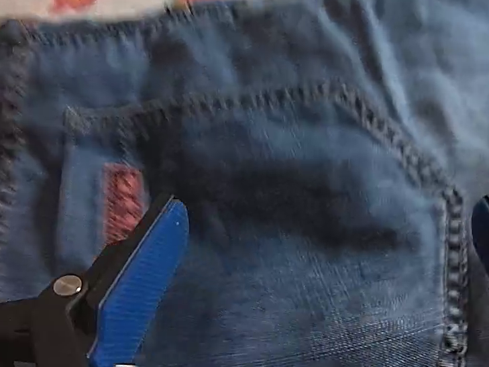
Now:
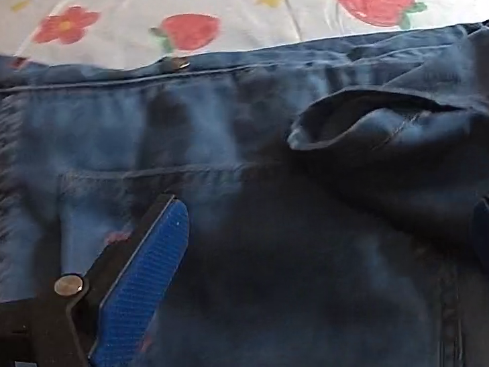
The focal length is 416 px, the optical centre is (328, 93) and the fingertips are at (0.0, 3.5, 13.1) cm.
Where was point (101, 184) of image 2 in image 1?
[104, 121]
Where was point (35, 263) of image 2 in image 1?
[39, 203]
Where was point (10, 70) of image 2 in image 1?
[19, 27]
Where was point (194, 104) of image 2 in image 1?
[195, 41]
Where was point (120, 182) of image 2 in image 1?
[123, 119]
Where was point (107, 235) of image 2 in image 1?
[108, 163]
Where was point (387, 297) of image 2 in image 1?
[385, 221]
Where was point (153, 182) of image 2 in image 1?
[155, 117]
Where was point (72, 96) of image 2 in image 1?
[77, 41]
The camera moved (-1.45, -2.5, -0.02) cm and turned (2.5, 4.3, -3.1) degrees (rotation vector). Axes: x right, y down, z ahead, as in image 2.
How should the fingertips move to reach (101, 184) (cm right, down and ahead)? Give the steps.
Same point in image 1: (104, 121)
Lens distortion: too large to triangulate
Estimated depth ≈ 15.3 cm
Right of the camera ≈ -9.5 cm
Down from the camera ≈ 3.8 cm
Offset = (right, down, depth) − fingertips = (-9.5, 3.8, 15.3) − (0.0, 3.5, 13.1) = (-9.5, 0.3, 2.2) cm
Would closing now pinch that exact spot? no
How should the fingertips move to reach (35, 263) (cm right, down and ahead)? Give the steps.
Same point in image 1: (39, 203)
Lens distortion: too large to triangulate
Estimated depth ≈ 12.2 cm
Right of the camera ≈ -11.4 cm
Down from the camera ≈ 6.6 cm
Offset = (right, down, depth) − fingertips = (-11.4, 6.6, 12.2) − (0.0, 3.5, 13.1) = (-11.4, 3.1, -0.9) cm
Would closing now pinch that exact spot? no
